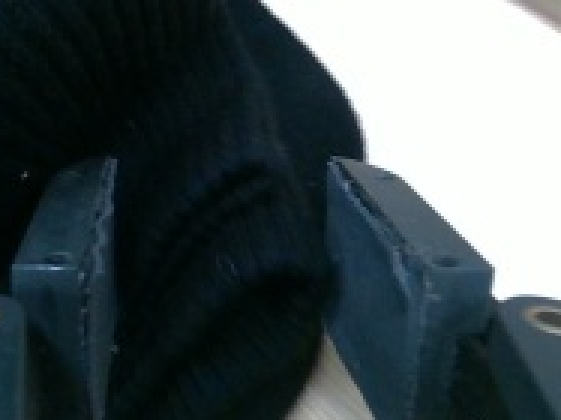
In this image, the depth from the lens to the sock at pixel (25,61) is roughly 3 in.
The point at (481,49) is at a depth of 6 in.
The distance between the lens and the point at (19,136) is 3 in.
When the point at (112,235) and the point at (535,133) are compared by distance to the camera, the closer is the point at (112,235).
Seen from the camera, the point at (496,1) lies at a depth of 6 in.
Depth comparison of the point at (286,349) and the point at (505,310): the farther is the point at (286,349).
